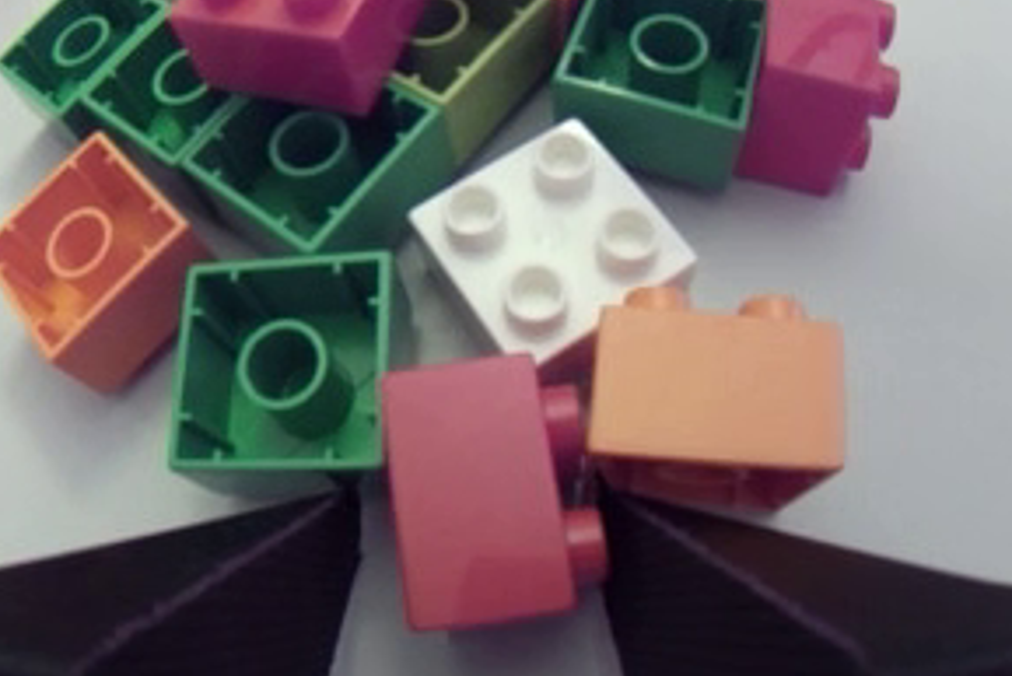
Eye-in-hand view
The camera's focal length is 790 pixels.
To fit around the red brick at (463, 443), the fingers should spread 21 millimeters.
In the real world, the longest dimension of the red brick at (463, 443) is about 32 millimeters.
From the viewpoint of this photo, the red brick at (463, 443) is 98 millimeters away.
